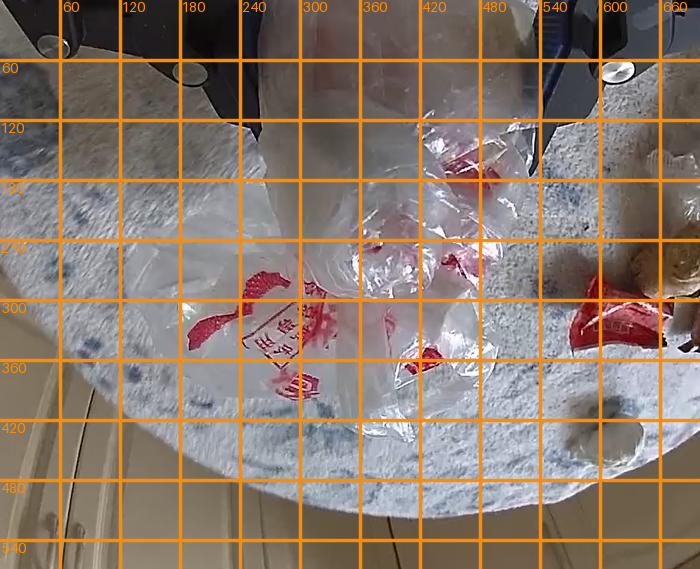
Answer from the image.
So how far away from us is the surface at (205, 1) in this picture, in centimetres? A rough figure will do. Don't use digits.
seven centimetres
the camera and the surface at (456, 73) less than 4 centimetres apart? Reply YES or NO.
NO
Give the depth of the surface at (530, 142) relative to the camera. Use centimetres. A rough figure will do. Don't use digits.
nine centimetres
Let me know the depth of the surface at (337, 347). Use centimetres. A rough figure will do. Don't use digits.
eleven centimetres
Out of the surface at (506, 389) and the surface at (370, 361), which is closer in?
the surface at (370, 361)
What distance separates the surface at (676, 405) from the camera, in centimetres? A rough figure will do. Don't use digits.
twenty-seven centimetres
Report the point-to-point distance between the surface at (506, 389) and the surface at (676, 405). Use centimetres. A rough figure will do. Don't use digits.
sixteen centimetres
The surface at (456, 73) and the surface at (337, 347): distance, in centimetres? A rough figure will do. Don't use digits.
six centimetres
